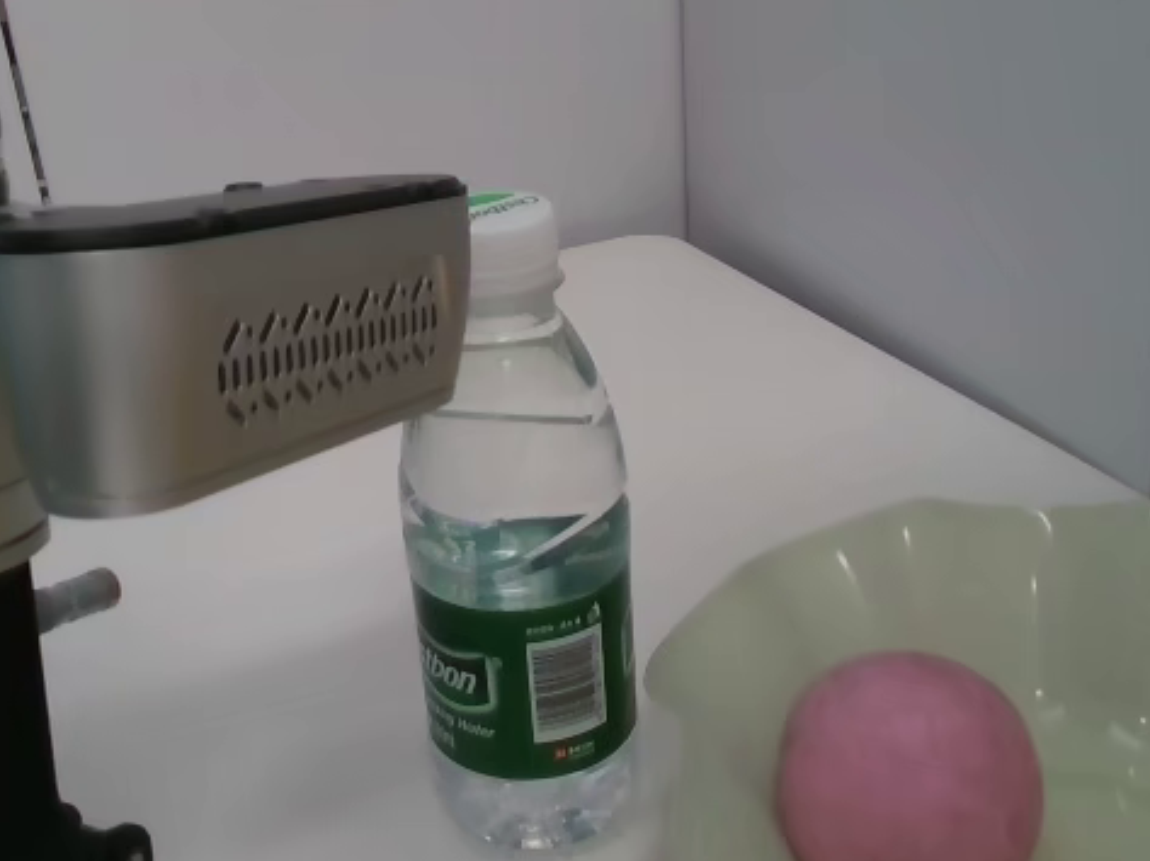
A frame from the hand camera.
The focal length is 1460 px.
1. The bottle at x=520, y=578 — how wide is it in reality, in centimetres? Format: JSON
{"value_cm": 6.0}
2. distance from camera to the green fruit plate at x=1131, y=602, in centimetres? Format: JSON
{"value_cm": 43.4}
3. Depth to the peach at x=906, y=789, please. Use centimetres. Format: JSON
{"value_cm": 35.2}
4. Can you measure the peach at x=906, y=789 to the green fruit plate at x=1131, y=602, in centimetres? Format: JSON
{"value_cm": 12.5}
